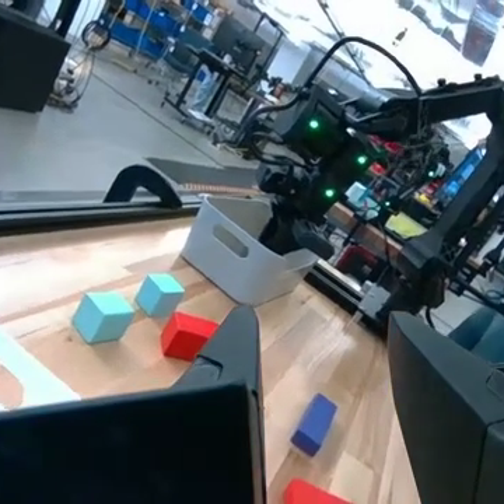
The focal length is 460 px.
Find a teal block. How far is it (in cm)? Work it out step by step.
Pixel: (104, 314)
Opposite edges: (102, 293), (102, 342)
Apparent size = 342 - 293 = 49 px
Physical size ≈ 3.9 cm
Depth = focal length · physical size / apparent size = 460 · 3.9 / 49 = 36.6 cm
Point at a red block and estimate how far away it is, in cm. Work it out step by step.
Pixel: (188, 331)
Opposite edges: (181, 358), (193, 316)
Apparent size = √((193 - 181)² + (358 - 316)²) = 44 px
Physical size ≈ 3.8 cm
Depth = focal length · physical size / apparent size = 460 · 3.8 / 44 = 39.7 cm
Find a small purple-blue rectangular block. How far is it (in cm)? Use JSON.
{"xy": [312, 429], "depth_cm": 40.2}
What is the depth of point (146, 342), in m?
0.395
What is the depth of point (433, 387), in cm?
7.4
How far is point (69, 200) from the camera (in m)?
2.419
